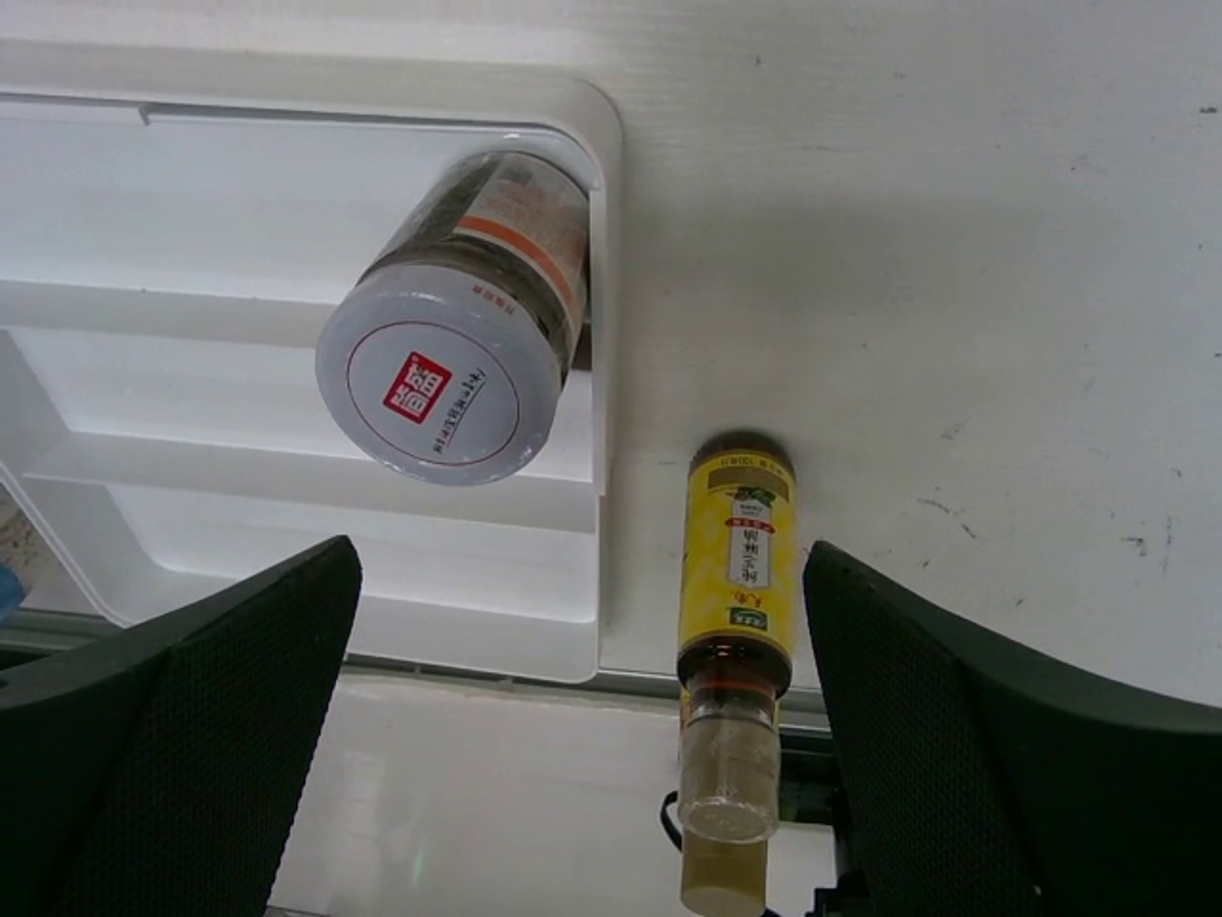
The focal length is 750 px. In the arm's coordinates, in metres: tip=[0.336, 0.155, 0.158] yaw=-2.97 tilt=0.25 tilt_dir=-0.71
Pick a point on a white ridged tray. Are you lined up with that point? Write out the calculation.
White ridged tray: pixel (193, 220)
Going straight down, the gripper lands at: (663, 254)
Error right in the picture ≈ -0.172 m
Error up in the picture ≈ 0.004 m
Picture right, in the arm's axes = (cos(yaw), sin(yaw)) = (cos(-2.97), sin(-2.97)) = (-0.985, -0.171)
Picture up, in the arm's axes = (-sin(yaw), cos(yaw)) = (0.171, -0.985)
Move = error right × picture right + error up × picture up = -0.172 × (-0.985, -0.171) + 0.004 × (0.171, -0.985) = (0.170, 0.025) m
Target = tip + move = (0.336, 0.155) + (0.170, 0.025) = (0.506, 0.180) m
Distance to move = √(0.170² + 0.025²) = 0.172 m
Lined up (within 0.02 m)? 0.172 ≥ 0.02, so no
